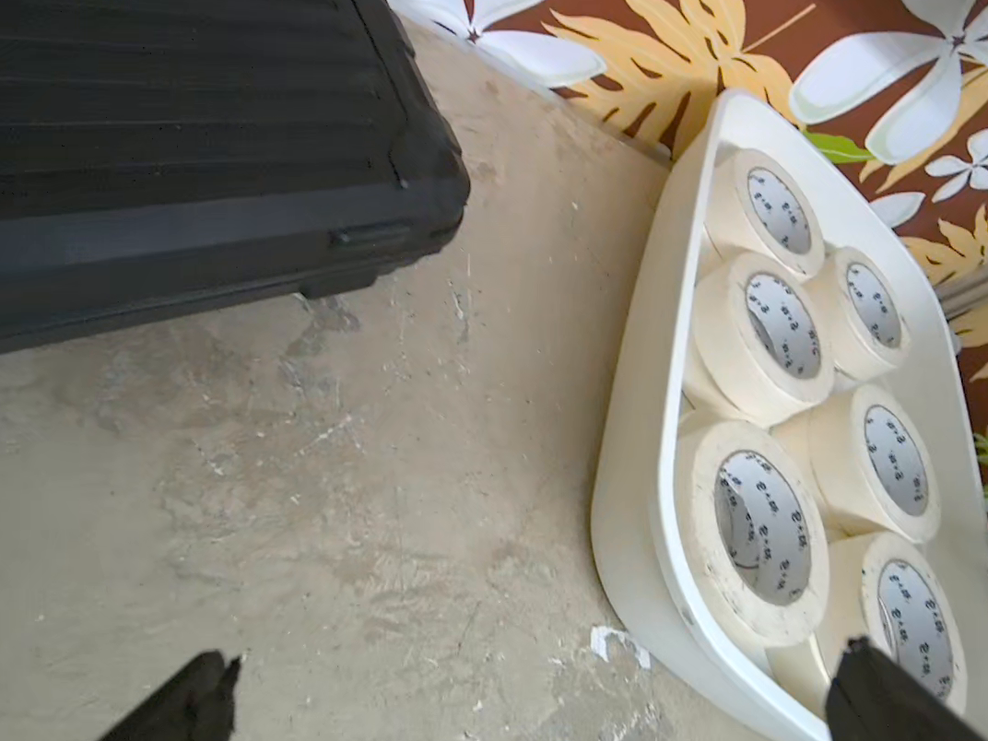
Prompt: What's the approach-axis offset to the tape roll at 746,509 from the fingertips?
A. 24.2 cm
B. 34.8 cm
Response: A.

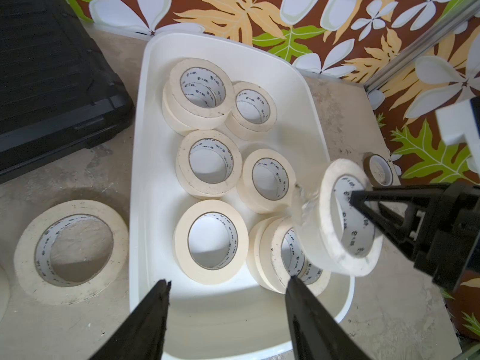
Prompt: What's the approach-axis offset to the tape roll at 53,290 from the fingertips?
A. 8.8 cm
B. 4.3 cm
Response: A.

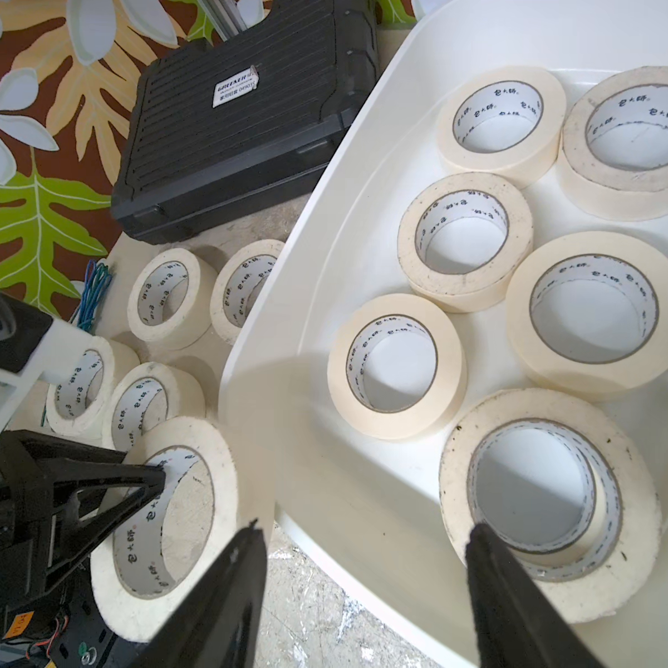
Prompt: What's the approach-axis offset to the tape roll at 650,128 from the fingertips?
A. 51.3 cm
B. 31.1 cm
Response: B.

